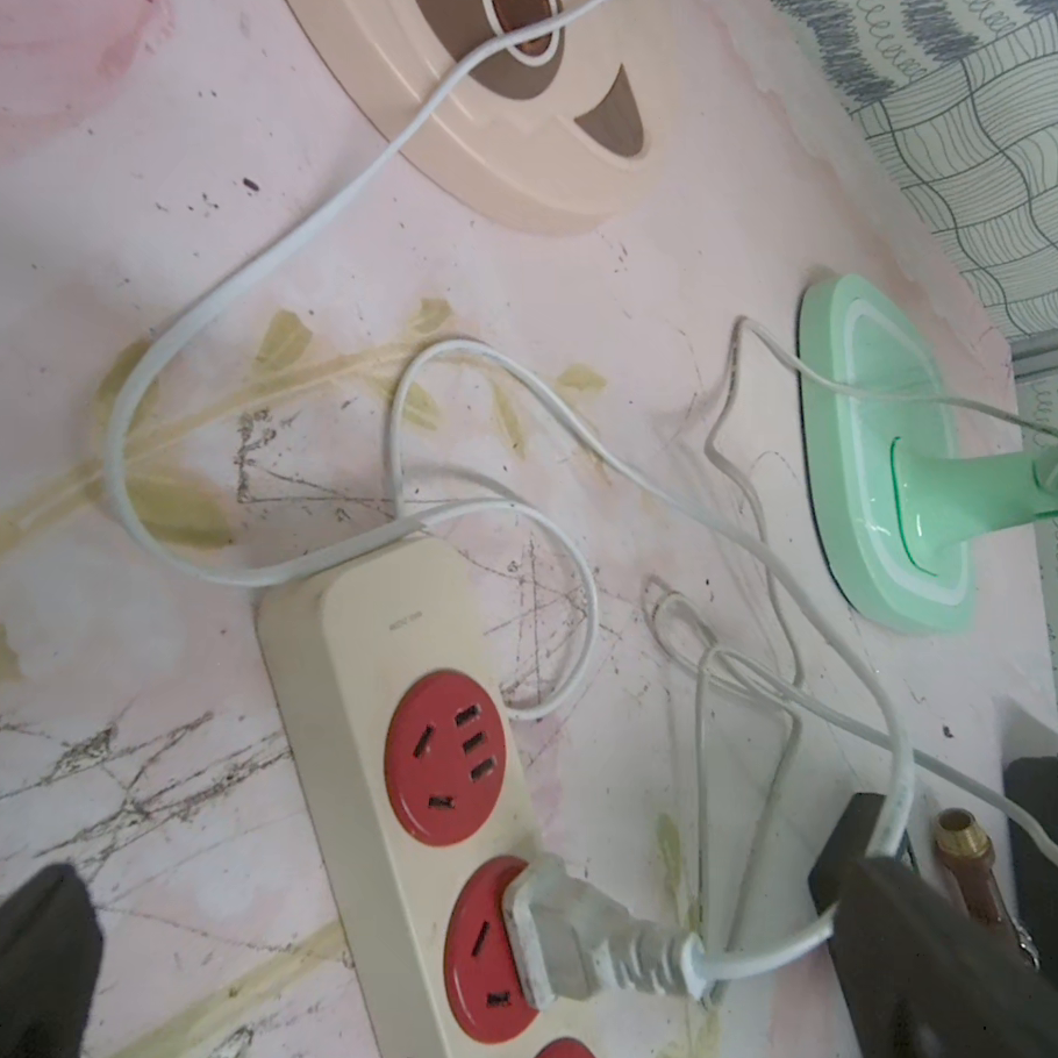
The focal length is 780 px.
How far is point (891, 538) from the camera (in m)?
0.43
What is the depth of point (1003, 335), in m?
0.83
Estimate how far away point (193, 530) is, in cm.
18.8
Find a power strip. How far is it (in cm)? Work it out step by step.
Location: (372, 637)
Endpoints: (339, 907), (541, 851)
Size in pixels = √((541 - 339)² + (907 - 851)²) = 210 px
Real size ≈ 5.2 cm
Depth = focal length × real size / size in pixels = 780 × 5.2 / 210 = 19.3 cm
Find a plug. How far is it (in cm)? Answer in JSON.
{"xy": [590, 948], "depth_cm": 17.2}
